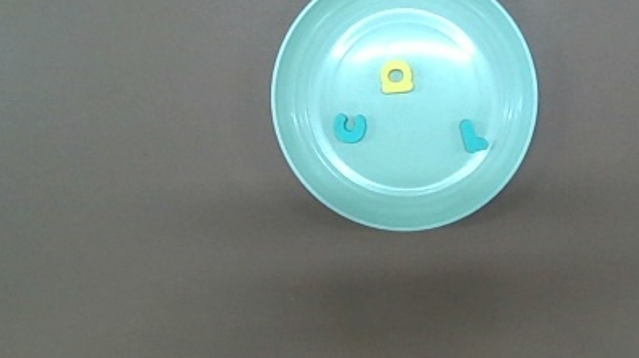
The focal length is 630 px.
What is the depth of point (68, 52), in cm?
49.0
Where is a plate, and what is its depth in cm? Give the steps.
Position in the image: (405, 79)
Opposite edges: (271, 97), (536, 97)
Apparent size = 536 - 271 = 265 px
Physical size ≈ 19.8 cm
Distance = focal length × physical size / apparent size = 630 × 19.8 / 265 = 47.1 cm
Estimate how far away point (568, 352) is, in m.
0.505
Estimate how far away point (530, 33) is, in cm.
48.2
